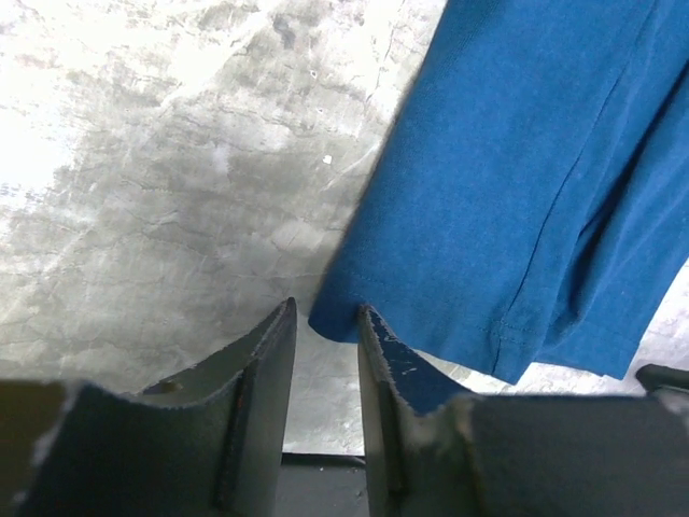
In gripper-forward terms, how far away is the blue cloth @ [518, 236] from the tips?
1.6 inches

am I lined up on the blue cloth to within 1 inch
(yes/no)
no

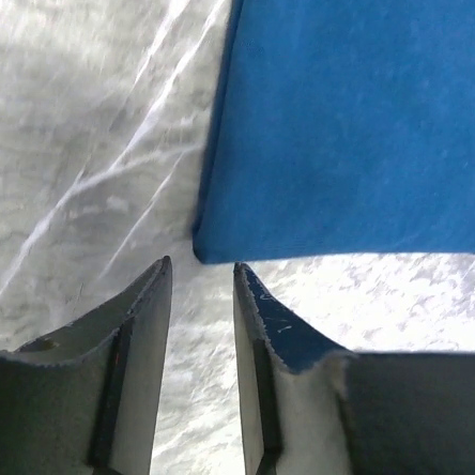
In gripper-forward terms, how far away is the blue cloth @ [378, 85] from the tips?
3.2 inches

am I lined up on the blue cloth to within 1.6 inches
(yes/no)
no

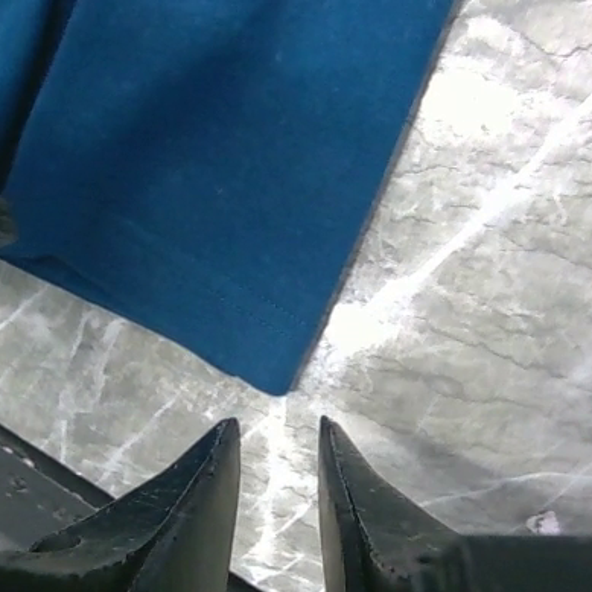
In gripper-forward terms, how far away is the blue cloth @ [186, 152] from the tips?
3.6 inches

am I lined up on the blue cloth to within 2 inches
(yes/no)
yes

